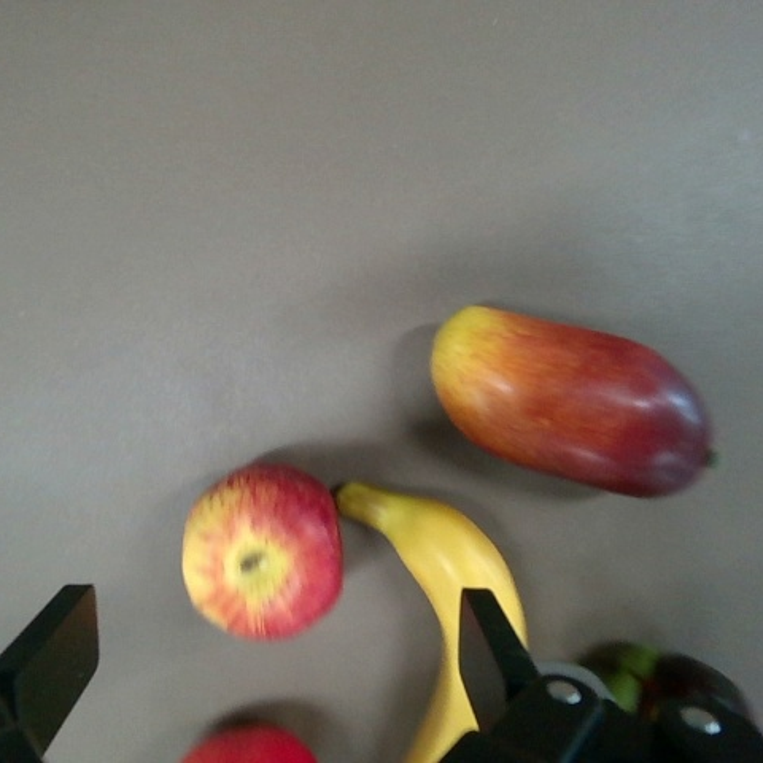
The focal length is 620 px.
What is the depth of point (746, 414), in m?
0.287
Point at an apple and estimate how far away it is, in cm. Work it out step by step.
Location: (264, 549)
Edge pixels: (262, 464), (262, 638)
Size in pixels = 638 − 464 = 174 px
Physical size ≈ 7.0 cm
Depth = focal length × physical size ÷ size in pixels = 620 × 7.0 ÷ 174 = 24.9 cm
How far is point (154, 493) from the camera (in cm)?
30.7
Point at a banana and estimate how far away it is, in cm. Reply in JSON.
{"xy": [450, 557], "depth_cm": 26.8}
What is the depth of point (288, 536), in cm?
24.3
